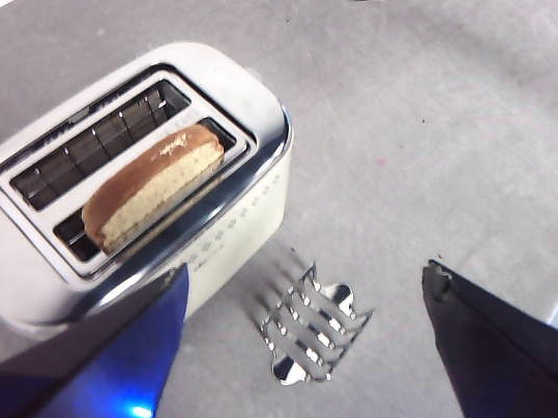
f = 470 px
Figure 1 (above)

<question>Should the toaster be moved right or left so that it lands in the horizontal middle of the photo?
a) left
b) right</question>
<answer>b</answer>
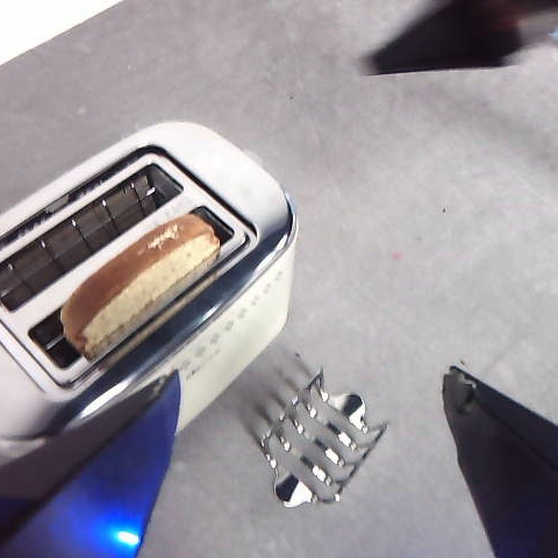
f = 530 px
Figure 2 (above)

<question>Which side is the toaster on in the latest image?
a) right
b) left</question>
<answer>b</answer>
